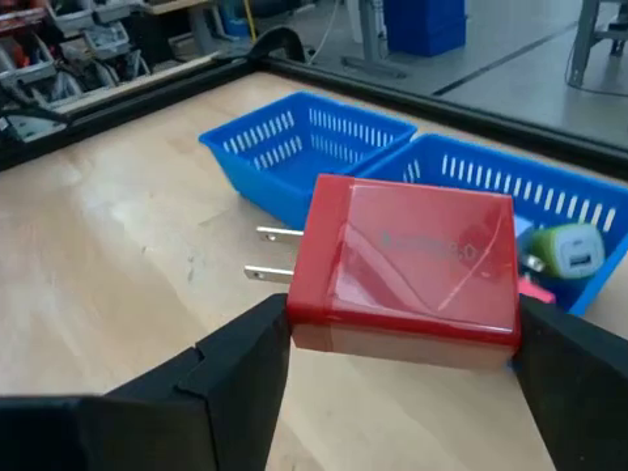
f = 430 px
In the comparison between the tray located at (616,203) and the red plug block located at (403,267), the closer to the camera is the red plug block.
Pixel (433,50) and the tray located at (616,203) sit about 126.5 inches from each other.
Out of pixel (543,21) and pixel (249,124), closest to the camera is pixel (249,124).
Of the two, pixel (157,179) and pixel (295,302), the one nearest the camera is pixel (295,302).
